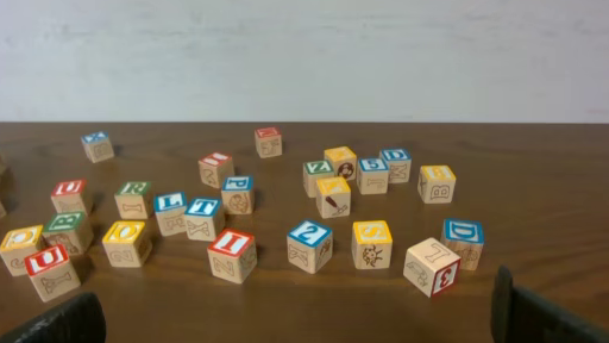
Would the yellow-topped cube at (371, 234) need to move right to be level horizontally with the gripper, the gripper staying put?
no
to line up with the butterfly cube at (233, 247), should the gripper go left or right?
left
Does 100 millimeters of forward motion undershoot the yellow-topped cube at (371, 234), in terms of where the gripper's fingertips end up?
yes
